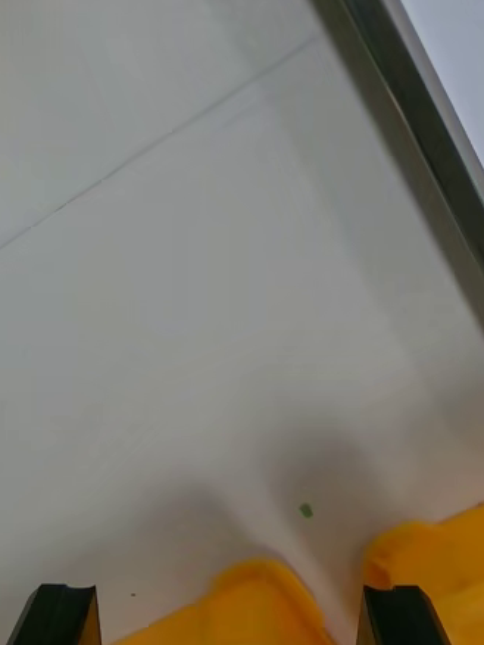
The distance from the camera to the point at column 63, row 2 comes out to 23.5 centimeters.
The point at column 250, row 49 is at a depth of 23.8 centimeters.
From the lens, the point at column 261, row 608 is about 27.9 centimeters away.
The camera is separated from the point at column 12, row 309 by 27.5 centimeters.
Between the point at column 180, row 557 and the point at column 374, row 192, the lens is nearest to the point at column 374, row 192.
The point at column 52, row 55 lies at roughly 24.1 centimeters from the camera.
